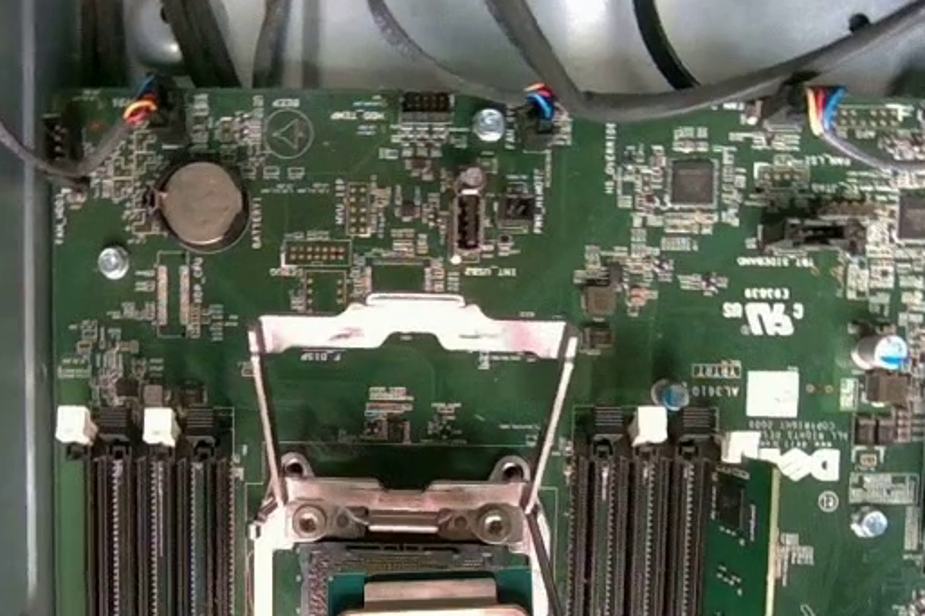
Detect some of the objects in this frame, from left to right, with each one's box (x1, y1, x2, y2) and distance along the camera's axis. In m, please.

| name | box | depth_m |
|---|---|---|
| silver capacitor | [651, 378, 691, 412] | 0.174 |
| silver capacitor | [851, 333, 909, 371] | 0.172 |
| silver capacitor | [851, 506, 889, 539] | 0.181 |

